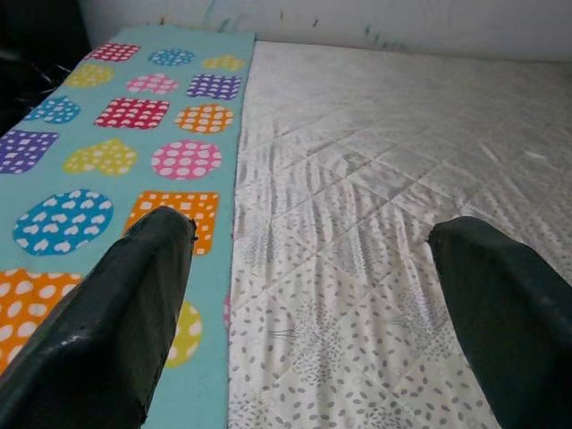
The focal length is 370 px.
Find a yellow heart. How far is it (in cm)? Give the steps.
Pixel: (110, 156)
Edges: (69, 156), (136, 156)
Size in the image = 136 - 69 = 67 px
Real size ≈ 11.9 cm
Depth = focal length * real size / size in the image = 370 * 11.9 / 67 = 65.7 cm
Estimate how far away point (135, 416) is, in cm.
6.7
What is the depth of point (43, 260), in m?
0.495
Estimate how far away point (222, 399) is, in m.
0.379
